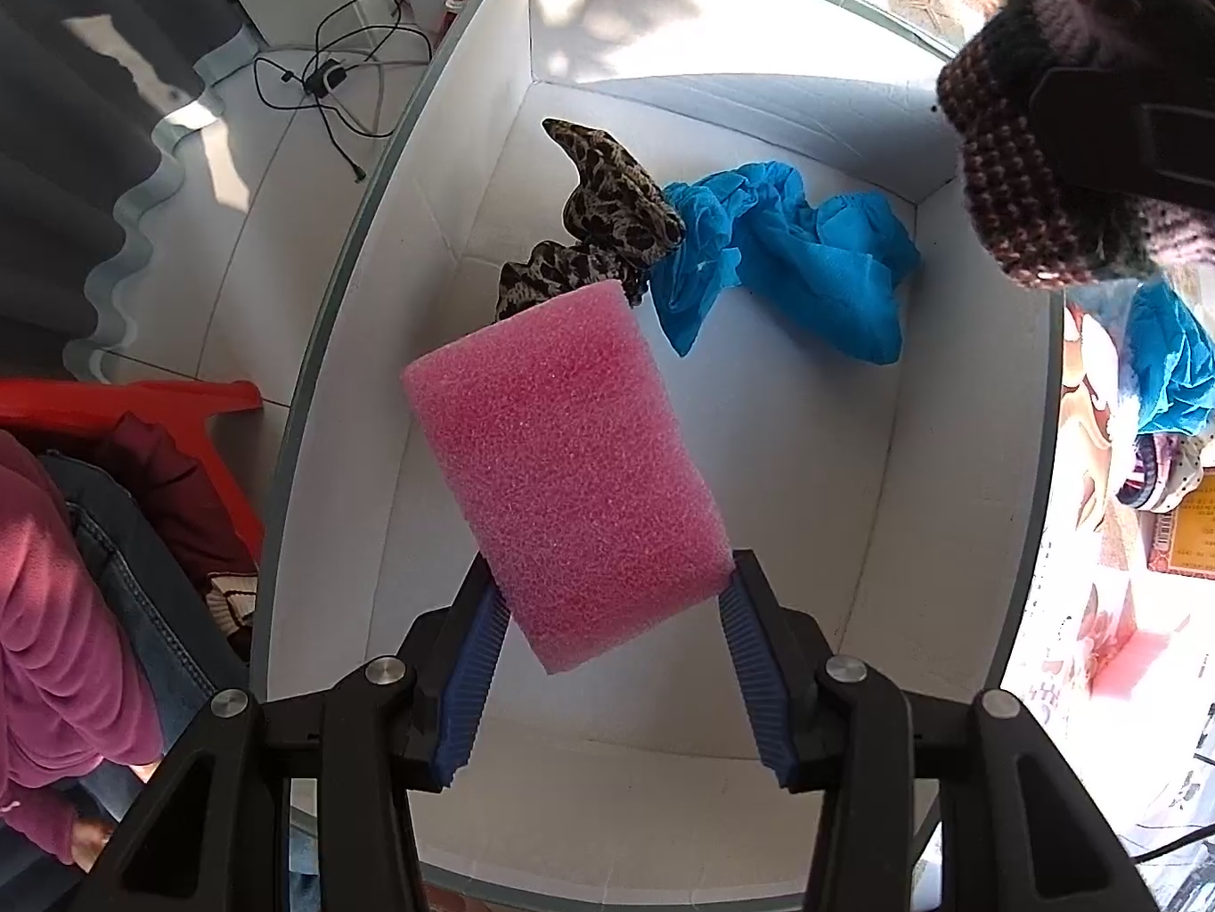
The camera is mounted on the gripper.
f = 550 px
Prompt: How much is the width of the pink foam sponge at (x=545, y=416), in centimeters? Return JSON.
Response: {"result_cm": 4.4}

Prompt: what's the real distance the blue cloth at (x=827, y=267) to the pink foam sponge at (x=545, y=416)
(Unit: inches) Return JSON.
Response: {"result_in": 5.0}

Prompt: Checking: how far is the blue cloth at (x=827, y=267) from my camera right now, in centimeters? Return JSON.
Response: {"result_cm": 17.6}

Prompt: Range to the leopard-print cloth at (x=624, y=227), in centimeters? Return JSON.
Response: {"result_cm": 16.2}

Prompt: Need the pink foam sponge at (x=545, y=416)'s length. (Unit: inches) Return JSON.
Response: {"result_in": 2.6}

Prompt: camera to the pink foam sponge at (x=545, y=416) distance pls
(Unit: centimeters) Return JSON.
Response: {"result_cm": 10.0}

